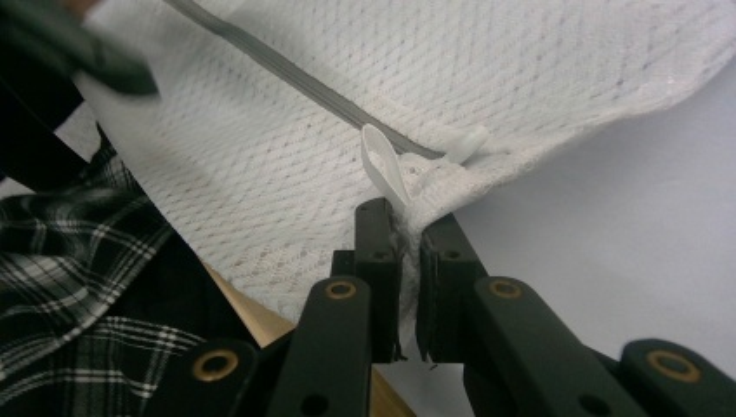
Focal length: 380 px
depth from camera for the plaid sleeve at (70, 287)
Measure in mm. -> It's 251 mm away.
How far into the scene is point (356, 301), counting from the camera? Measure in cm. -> About 6.8 cm.
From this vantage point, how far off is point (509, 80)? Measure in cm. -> Around 14.5 cm.
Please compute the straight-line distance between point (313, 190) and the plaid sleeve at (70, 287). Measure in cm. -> Somewhere around 21.1 cm.
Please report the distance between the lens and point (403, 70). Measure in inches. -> It's about 6.6 in away.
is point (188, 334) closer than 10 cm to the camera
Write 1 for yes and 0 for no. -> 0
